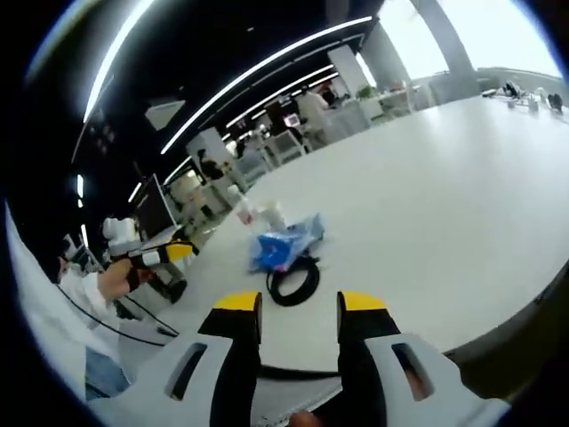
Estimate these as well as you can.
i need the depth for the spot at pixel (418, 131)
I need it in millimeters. Roughly 641 millimeters from the viewpoint.
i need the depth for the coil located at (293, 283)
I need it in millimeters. Roughly 336 millimeters from the viewpoint.
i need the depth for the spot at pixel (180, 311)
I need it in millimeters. Roughly 419 millimeters from the viewpoint.
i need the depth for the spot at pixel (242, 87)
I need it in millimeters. Roughly 4584 millimeters from the viewpoint.
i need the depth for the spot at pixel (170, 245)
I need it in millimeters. Roughly 277 millimeters from the viewpoint.
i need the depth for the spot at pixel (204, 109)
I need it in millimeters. Roughly 4273 millimeters from the viewpoint.
